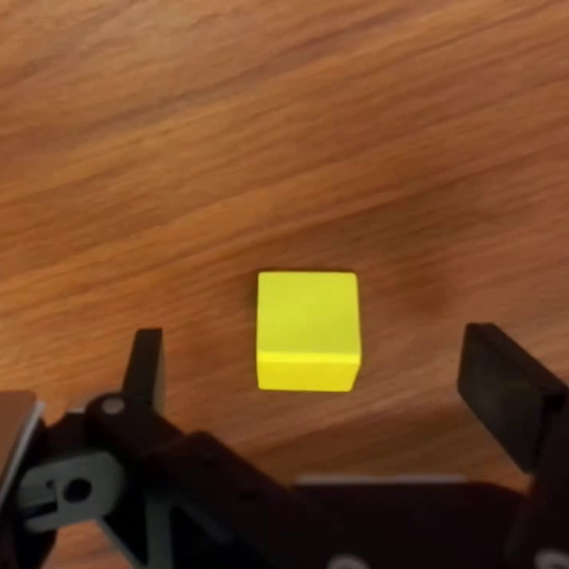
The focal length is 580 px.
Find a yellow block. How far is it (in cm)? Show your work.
Pixel: (307, 301)
Opposite edges: (308, 272), (308, 390)
Size in the image = 390 - 272 = 118 px
Physical size ≈ 3.8 cm
Depth = focal length · physical size / size in the image = 580 · 3.8 / 118 = 18.7 cm
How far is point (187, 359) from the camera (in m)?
0.201
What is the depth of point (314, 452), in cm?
20.6
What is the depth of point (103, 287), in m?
0.196
